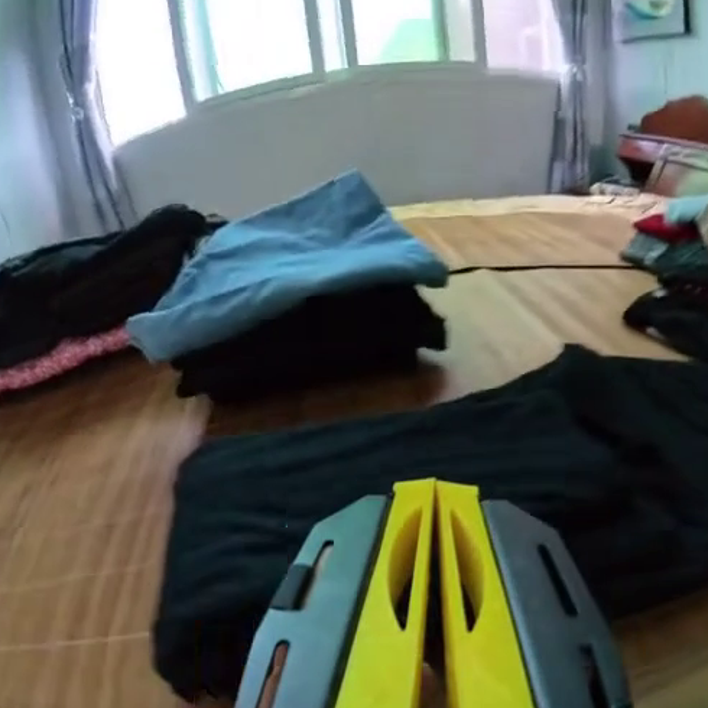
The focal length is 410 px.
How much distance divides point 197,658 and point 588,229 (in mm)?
1394

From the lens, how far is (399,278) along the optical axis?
0.447m

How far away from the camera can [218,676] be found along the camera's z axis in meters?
0.174

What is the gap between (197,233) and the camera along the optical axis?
2.413 feet

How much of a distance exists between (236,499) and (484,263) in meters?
0.752

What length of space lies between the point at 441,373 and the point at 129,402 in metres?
0.471

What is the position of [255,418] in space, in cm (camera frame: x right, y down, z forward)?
(-11.8, 7.1, 47.9)

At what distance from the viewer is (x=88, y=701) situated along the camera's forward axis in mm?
193

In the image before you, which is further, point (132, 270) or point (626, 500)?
point (132, 270)

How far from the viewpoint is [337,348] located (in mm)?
481

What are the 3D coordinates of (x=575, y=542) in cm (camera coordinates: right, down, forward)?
(13.1, 10.6, 19.8)

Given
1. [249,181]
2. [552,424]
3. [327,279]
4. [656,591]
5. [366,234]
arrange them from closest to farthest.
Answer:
[656,591]
[552,424]
[327,279]
[366,234]
[249,181]

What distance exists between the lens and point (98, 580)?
0.299 meters

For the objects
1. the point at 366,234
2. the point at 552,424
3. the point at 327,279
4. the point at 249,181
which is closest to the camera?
the point at 552,424

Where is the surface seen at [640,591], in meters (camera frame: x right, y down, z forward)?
(0.170, 0.130, 0.170)

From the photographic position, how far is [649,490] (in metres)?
0.225

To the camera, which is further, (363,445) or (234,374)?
(234,374)

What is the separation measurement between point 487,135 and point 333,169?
2.992 feet

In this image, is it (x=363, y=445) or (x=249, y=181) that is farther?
(x=249, y=181)

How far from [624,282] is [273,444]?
2.496ft

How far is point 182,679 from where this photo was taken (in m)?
0.176

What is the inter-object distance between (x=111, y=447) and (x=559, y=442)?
532 millimetres

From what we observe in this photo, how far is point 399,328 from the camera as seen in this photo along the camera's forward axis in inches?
18.90
